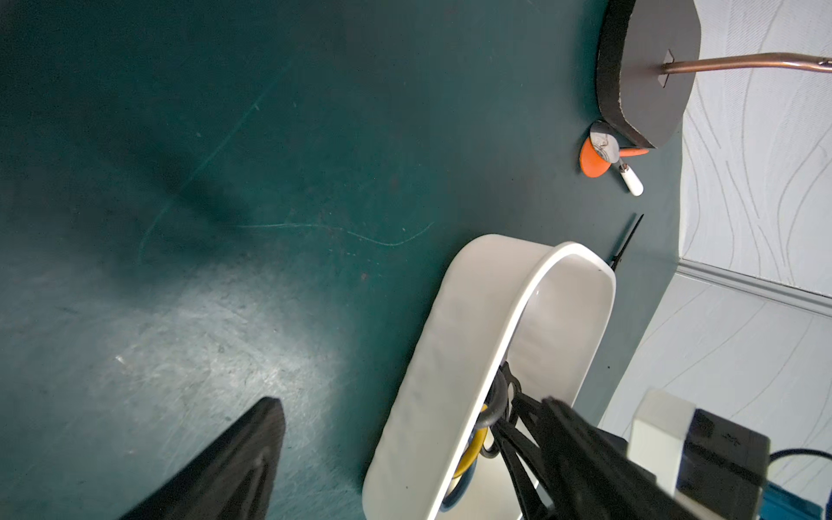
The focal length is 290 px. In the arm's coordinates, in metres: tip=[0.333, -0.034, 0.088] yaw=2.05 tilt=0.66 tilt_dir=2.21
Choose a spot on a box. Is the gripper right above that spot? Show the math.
Box: at (450, 361)
Where the gripper would land: (323, 312)
Offset right in the image ≈ 0.057 m
Offset up in the image ≈ -0.035 m
Image right, in the arm's axes = (cos(yaw), sin(yaw)) = (cos(2.05), sin(2.05)) = (-0.461, 0.887)
Image up, in the arm's axes = (-sin(yaw), cos(yaw)) = (-0.887, -0.461)
Move = offset right × image right + offset up × image up = 0.057 × (-0.461, 0.887) + (-0.035) × (-0.887, -0.461) = (0.005, 0.067) m
New position = tip + move = (0.333, -0.034) + (0.005, 0.067) = (0.338, 0.033) m
Distance to move = √(0.005² + 0.067²) = 0.067 m
Lined up (within 0.02 m)? 0.067 ≥ 0.02, so no
